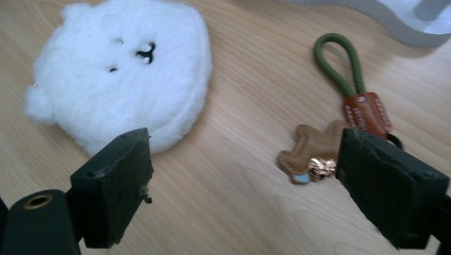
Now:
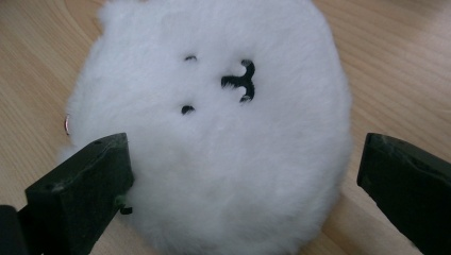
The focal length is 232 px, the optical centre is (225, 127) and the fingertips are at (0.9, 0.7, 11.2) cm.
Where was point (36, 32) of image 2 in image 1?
[17, 26]
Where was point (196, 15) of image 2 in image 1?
[124, 16]
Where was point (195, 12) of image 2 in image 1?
[123, 14]
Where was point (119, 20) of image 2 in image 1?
[74, 16]
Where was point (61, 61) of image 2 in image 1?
[34, 45]
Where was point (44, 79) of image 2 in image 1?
[20, 57]
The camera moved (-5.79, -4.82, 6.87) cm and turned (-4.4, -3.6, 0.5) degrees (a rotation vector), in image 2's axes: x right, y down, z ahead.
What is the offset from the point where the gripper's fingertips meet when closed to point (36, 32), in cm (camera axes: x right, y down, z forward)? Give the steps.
In image 1: (17, 26)
Lens distortion: small
Without the rotation = (17, 26) rotated by (4.4, 3.6, -0.5) degrees = (34, 12)
Parallax in y = 12 - 32 = -20 px
Pixels from centre = 12 - 127 = -115 px
Depth = (focal length * move down - pixels from centre * move ahead) / parallax = (232 * (-4.82) - (-115) * 6.87) / (-20) = (-1118.24 - (-790.05)) / (-20) = -328.19 / (-20) = 16.4 cm
Right of the camera = (x - centre x) * depth / focal length = (36 - 225) * 16.4 / 232 = -13.4 cm
Down from the camera = (y - centre y) * depth / focal length = (32 - 127) * 16.4 / 232 = -6.7 cm
Offset = (right, down, depth) - fingertips = (-13.4, -6.7, 16.4) - (0.9, 0.7, 11.2) = (-14.3, -7.4, 5.2) cm
Would the fingertips close on that exact spot? no
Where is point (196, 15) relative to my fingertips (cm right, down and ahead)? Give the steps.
In image 1: (124, 16)
Lens distortion: small
Without the rotation = (124, 16) rotated by (4.4, 3.6, -0.5) degrees = (136, -3)
Parallax in x = 136 - 196 = -60 px
Pixels from centre = 136 - 225 = -89 px
Depth = (focal length * move right - pixels from centre * move ahead) / parallax = (232 * (-5.79) - (-89) * 6.87) / (-60) = (-1343.28 - (-611.43)) / (-60) = -731.85 / (-60) = 12.2 cm
Right of the camera = (x - centre x) * depth / focal length = (196 - 225) * 12.2 / 232 = -1.5 cm
Down from the camera = (y - centre y) * depth / focal length = (15 - 127) * 12.2 / 232 = -5.9 cm
Offset = (right, down, depth) - fingertips = (-1.5, -5.9, 12.2) - (0.9, 0.7, 11.2) = (-2.4, -6.6, 1.0) cm
Would the fingertips close on that exact spot? no
